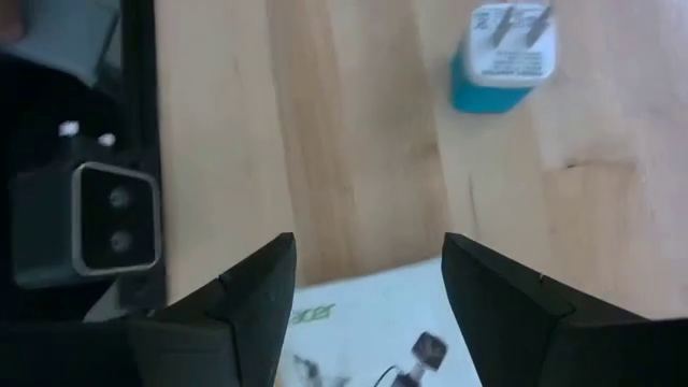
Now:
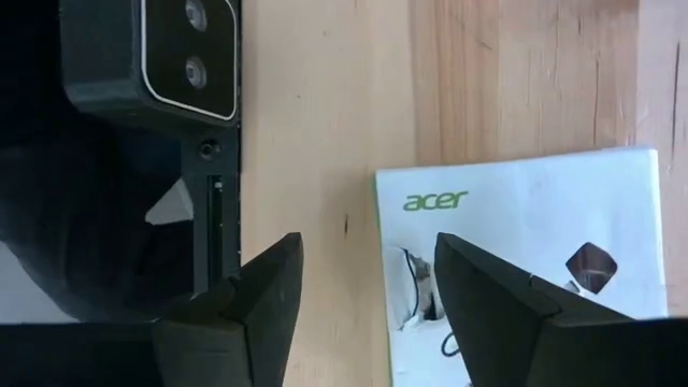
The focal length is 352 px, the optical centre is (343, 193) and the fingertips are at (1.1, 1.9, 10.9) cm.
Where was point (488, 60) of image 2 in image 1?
[348, 199]
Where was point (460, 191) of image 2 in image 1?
[330, 304]
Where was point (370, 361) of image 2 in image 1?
out of view
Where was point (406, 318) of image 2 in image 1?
out of view
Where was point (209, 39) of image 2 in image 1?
[132, 211]
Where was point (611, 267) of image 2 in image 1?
[443, 349]
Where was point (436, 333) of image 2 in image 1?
out of view
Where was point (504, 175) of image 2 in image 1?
[360, 288]
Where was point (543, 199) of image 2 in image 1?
[388, 303]
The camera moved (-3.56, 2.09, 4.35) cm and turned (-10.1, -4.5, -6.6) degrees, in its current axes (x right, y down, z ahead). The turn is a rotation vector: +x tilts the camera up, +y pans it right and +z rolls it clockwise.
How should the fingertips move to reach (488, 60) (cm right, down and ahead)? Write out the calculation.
Same point in image 1: (348, 199)
Lens distortion: small
Corrected for the turn = (348, 199) rotated by (10.1, 4.5, 6.6) degrees = (379, 139)
Parallax in x = 379 - 488 = -109 px
Pixels from centre = 379 - 343 = 36 px
Depth = (focal length * move right - pixels from centre * move ahead) / parallax = (352 * (-3.56) - 36 * 4.35) / (-109) = (-1253.12 - 156.6) / (-109) = -1409.72 / (-109) = 12.9 cm
Right of the camera = (x - centre x) * depth / focal length = (488 - 343) * 12.9 / 352 = 5.3 cm
Down from the camera = (y - centre y) * depth / focal length = (60 - 193) * 12.9 / 352 = -4.9 cm
Offset = (right, down, depth) - fingertips = (5.3, -4.9, 12.9) - (1.1, 1.9, 10.9) = (4.2, -6.8, 2.0) cm
If I closed now, would that point be between the fingertips? no
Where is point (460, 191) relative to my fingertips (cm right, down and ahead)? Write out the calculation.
Same point in image 1: (330, 304)
Lens distortion: small
Corrected for the turn = (330, 304) rotated by (10.1, 4.5, 6.6) degrees = (349, 238)
Parallax in x = 349 - 460 = -111 px
Pixels from centre = 349 - 343 = 6 px
Depth = (focal length * move right - pixels from centre * move ahead) / parallax = (352 * (-3.56) - 6 * 4.35) / (-111) = (-1253.12 - 26.1) / (-111) = -1279.22 / (-111) = 11.5 cm
Right of the camera = (x - centre x) * depth / focal length = (460 - 343) * 11.5 / 352 = 3.8 cm
Down from the camera = (y - centre y) * depth / focal length = (191 - 193) * 11.5 / 352 = -0.1 cm
Offset = (right, down, depth) - fingertips = (3.8, -0.1, 11.5) - (1.1, 1.9, 10.9) = (2.7, -2.0, 0.6) cm
If I closed now, would that point be between the fingertips? maybe
